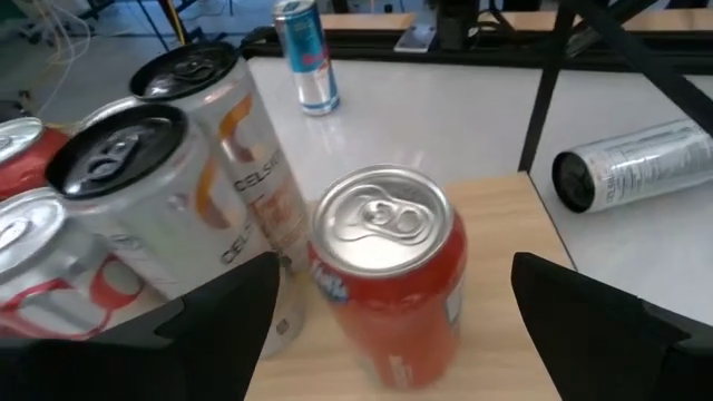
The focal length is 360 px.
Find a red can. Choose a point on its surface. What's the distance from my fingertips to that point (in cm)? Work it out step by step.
Where the fingertips would meet: at (393, 267), depth ≈ 11.0 cm
Red can: at (389, 273), depth ≈ 12.0 cm
Ahead = object depth - fingertip depth = 12.0 - 11.0 = 1.0 cm
Right of the fingertips ≈ 0.0 cm
Down from the fingertips ≈ 0.4 cm
Straight-line distance = √(ahead² + right² + down²) = √(1.0² + 0.0² + 0.4²) = 1.1 cm
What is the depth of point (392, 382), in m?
0.190
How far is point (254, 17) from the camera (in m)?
3.108
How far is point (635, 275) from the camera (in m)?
0.268
